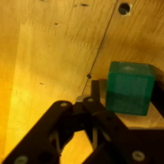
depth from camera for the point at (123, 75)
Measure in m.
Around 0.134 meters
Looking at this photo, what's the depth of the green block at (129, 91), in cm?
Around 13.8 centimeters
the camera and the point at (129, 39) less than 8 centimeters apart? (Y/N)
N
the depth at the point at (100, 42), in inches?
Around 6.2 inches
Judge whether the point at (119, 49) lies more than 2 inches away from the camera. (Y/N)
Y
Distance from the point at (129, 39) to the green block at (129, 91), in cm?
Around 4.8 centimeters
